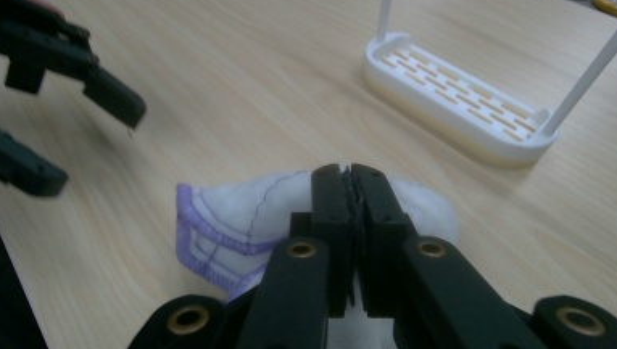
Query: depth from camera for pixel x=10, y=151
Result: Approximately 16.6 cm.
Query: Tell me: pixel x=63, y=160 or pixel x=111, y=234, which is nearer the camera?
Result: pixel x=111, y=234
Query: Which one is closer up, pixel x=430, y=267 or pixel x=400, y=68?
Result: The closer one is pixel x=430, y=267.
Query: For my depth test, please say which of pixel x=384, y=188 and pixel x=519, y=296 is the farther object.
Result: The farther one is pixel x=519, y=296.
